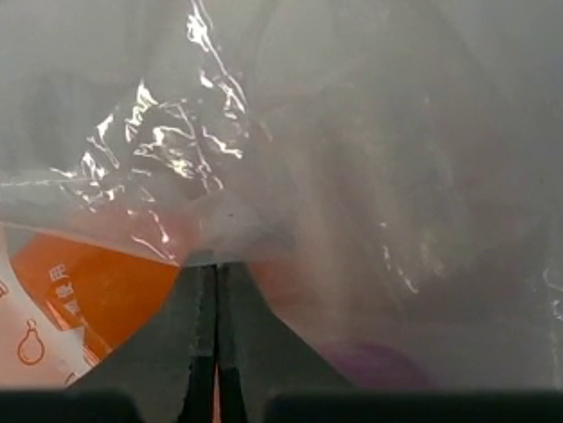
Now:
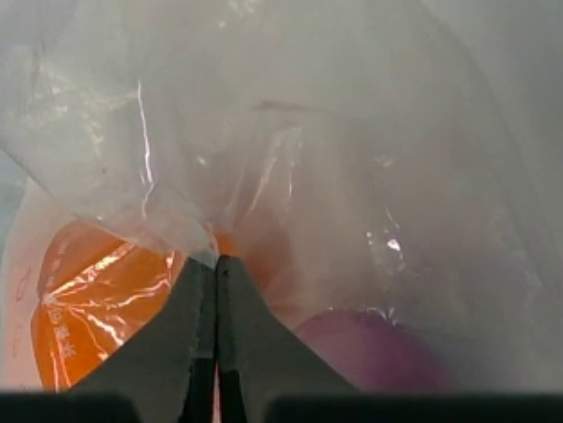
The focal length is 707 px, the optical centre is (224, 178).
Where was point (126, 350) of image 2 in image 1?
on the gripper
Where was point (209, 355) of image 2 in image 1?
on the gripper
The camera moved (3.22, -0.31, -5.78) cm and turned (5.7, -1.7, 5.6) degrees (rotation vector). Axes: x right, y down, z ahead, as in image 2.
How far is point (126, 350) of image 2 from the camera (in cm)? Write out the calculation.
Match in image 1: it moves with the camera, so can't triangulate
Estimated depth ≈ 9.3 cm
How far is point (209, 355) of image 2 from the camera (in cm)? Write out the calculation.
Match in image 1: it moves with the camera, so can't triangulate
Estimated depth ≈ 9.3 cm
